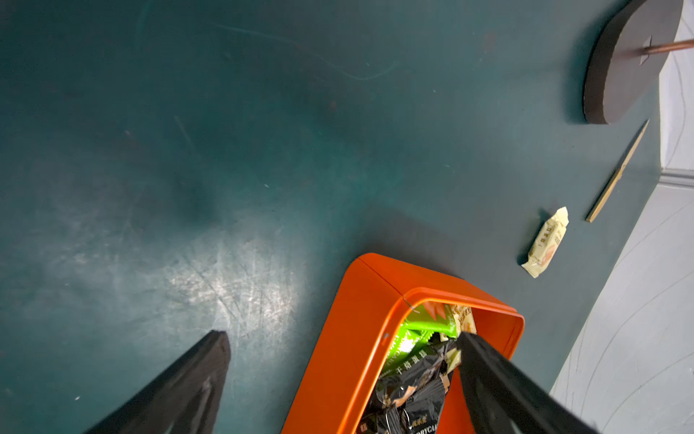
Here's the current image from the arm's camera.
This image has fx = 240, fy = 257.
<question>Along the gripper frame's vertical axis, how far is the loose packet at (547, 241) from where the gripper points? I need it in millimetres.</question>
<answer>Down by 87 millimetres.</answer>
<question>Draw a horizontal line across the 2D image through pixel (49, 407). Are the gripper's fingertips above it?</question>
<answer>Yes.</answer>
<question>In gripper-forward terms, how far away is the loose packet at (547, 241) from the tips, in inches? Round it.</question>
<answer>8 inches.</answer>
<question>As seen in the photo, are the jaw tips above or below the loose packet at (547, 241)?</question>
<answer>Below.</answer>
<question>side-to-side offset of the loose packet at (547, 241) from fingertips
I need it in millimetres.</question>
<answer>Right by 264 millimetres.</answer>
